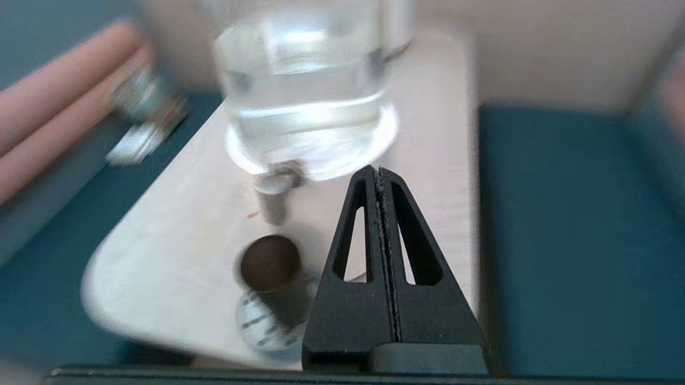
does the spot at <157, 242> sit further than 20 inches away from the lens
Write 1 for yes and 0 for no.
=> 1
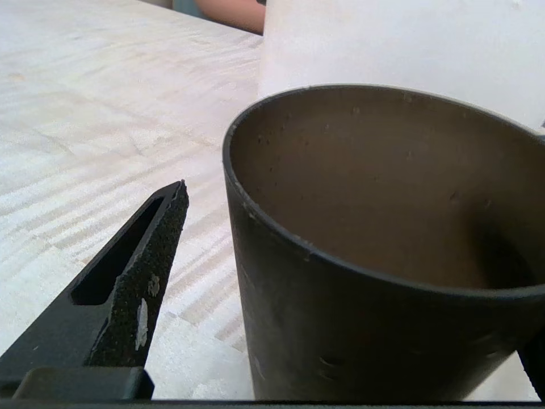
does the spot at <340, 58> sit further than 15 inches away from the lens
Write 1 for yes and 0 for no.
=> 0
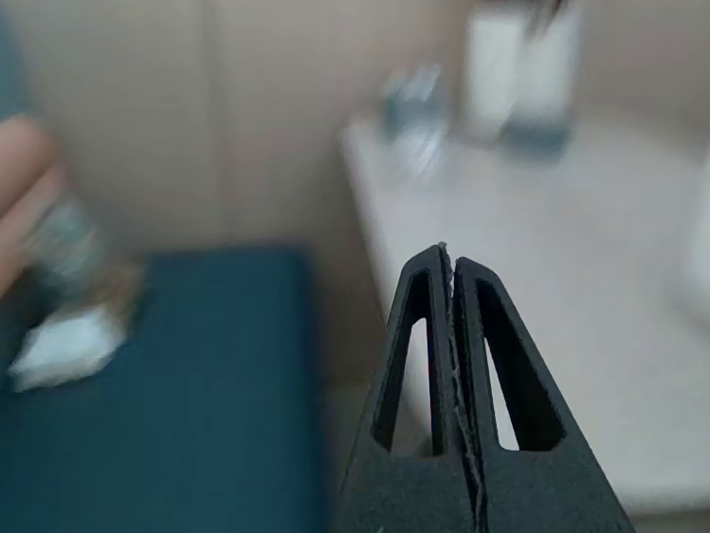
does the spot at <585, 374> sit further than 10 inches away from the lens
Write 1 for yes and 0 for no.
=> 1
